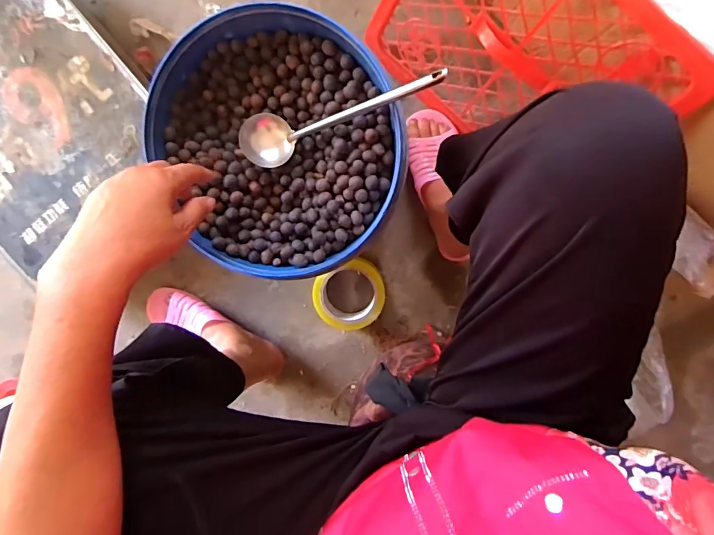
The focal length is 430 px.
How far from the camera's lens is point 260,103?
0.460 metres

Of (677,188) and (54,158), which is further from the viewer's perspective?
(54,158)

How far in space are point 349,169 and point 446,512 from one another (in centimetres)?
32.2

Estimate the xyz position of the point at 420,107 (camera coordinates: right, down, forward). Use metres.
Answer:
(0.095, -0.239, 0.641)

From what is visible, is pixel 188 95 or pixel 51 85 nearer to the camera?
pixel 188 95

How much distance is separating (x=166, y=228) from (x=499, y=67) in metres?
0.468

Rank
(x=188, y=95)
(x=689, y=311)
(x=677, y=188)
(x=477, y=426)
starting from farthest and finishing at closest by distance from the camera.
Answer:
(x=689, y=311)
(x=188, y=95)
(x=477, y=426)
(x=677, y=188)

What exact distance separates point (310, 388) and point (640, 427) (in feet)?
1.635

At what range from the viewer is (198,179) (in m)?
0.357

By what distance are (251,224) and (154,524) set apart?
289 mm

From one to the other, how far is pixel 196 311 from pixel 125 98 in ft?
1.038

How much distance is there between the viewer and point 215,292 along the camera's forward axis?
2.357 feet

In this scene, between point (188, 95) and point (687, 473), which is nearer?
point (687, 473)

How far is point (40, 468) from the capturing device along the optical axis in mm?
247

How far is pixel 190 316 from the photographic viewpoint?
0.669m

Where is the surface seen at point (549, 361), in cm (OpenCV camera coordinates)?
(14.8, 7.2, 33.0)

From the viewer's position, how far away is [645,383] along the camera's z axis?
24.22 inches

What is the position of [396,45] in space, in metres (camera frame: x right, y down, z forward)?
(0.056, -0.320, 0.617)

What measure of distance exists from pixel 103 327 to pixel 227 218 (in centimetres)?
21.1

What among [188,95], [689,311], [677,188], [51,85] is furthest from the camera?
[689,311]

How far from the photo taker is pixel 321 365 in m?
0.720

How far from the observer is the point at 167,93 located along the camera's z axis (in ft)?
1.422

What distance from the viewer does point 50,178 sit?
59.7 cm
